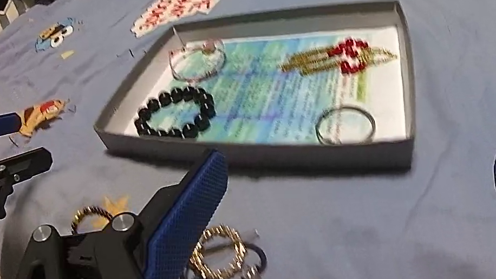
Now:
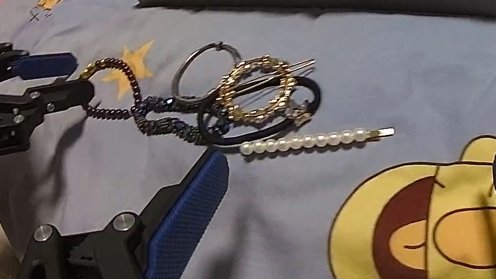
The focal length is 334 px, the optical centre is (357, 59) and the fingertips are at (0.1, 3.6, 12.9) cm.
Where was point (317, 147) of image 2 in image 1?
out of view
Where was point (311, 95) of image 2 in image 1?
[259, 259]
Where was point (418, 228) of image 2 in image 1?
out of view
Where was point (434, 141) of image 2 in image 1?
out of view
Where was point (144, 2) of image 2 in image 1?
[112, 150]
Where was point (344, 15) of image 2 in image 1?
[280, 179]
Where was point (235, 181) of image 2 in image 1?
out of view
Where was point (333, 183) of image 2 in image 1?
out of view
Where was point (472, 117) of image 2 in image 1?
[380, 270]
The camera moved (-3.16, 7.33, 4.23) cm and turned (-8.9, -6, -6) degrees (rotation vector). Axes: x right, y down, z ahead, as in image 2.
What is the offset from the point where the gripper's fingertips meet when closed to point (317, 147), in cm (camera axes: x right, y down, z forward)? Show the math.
Same point in image 1: out of view, so can't triangulate
Depth by eye ≈ 14.4 cm
Right of the camera = (x − centre x) × depth ÷ focal length = (317 − 357) × 14.4 ÷ 334 = -1.7 cm
Down from the camera = (y − centre y) × depth ÷ focal length = (147 − 59) × 14.4 ÷ 334 = 3.8 cm
Offset = (right, down, depth) − fingertips = (-1.7, 3.8, 14.4) − (0.1, 3.6, 12.9) = (-1.8, 0.2, 1.5) cm
Would closing now pinch that exact spot? maybe
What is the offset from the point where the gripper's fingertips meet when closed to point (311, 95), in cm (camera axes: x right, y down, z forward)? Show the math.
Same point in image 1: (259, 259)
Lens distortion: too large to triangulate
Depth by eye ≈ 15.8 cm
Right of the camera = (x − centre x) × depth ÷ focal length = (311 − 357) × 15.8 ÷ 334 = -2.2 cm
Down from the camera = (y − centre y) × depth ÷ focal length = (95 − 59) × 15.8 ÷ 334 = 1.7 cm
Offset = (right, down, depth) − fingertips = (-2.2, 1.7, 15.8) − (0.1, 3.6, 12.9) = (-2.3, -1.9, 2.9) cm
Would closing now pinch that exact spot? no
